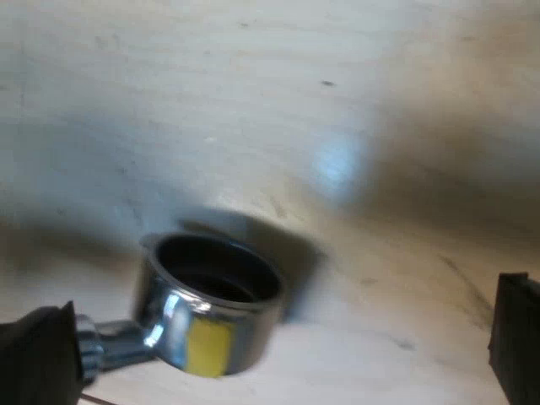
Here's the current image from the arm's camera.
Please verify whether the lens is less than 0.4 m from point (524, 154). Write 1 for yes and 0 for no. 1
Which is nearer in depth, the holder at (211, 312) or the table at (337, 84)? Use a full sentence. Of the two, the holder at (211, 312) and the table at (337, 84), the one nearest the camera is the holder.
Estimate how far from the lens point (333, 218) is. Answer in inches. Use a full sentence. Point (333, 218) has a depth from the camera of 8.9 in.
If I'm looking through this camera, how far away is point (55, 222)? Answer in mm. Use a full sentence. The estimated depth of point (55, 222) from the camera is 258 mm.
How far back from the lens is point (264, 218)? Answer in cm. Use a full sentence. Point (264, 218) appears at a camera distance of 23.4 cm.
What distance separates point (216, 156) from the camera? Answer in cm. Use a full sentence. Point (216, 156) is at a depth of 23.5 cm.
